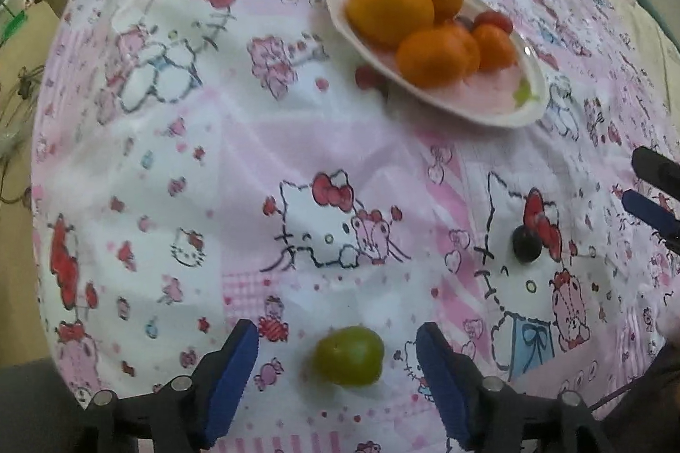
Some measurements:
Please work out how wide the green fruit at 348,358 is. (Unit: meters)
I'd put it at 0.032 m.
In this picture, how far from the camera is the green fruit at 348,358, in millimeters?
I'd estimate 120 mm.
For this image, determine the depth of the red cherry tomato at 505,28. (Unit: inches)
Maybe 6.7 in.
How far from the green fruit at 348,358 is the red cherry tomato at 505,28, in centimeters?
About 29.4 cm.
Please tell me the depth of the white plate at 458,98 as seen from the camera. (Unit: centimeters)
Roughly 17.8 cm from the viewpoint.
